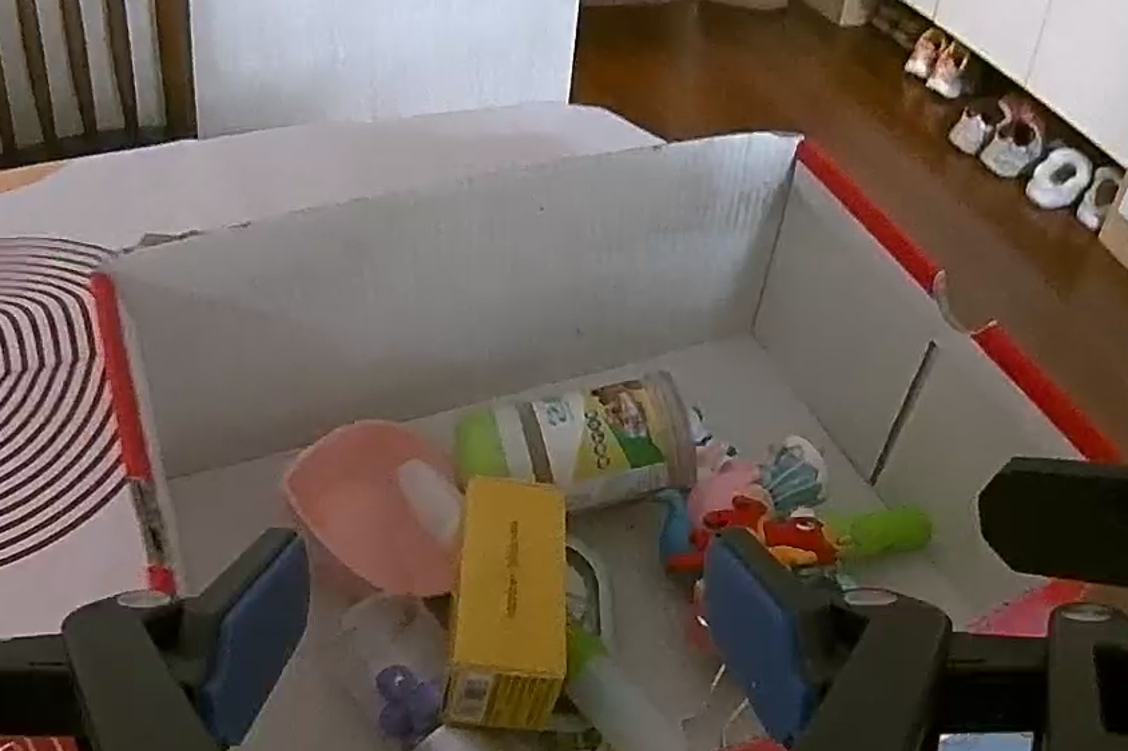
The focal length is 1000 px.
Euclidean the yellow carton seen at (509, 603)–the labelled can seen at (594, 442):
0.088 metres
width of the yellow carton in scene:
0.031 metres
closer: the cardboard box or the yellow carton:
the yellow carton
